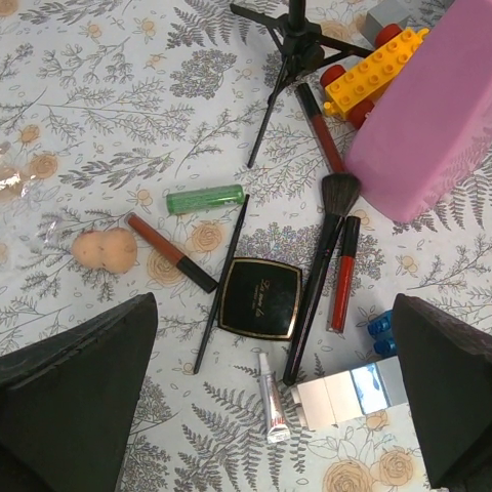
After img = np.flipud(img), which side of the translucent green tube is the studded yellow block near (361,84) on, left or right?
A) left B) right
B) right
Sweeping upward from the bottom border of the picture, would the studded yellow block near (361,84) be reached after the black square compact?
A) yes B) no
A) yes
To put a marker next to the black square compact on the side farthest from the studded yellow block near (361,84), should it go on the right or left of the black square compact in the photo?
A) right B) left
B) left
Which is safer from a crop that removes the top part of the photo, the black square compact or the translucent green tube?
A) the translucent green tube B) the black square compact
B) the black square compact
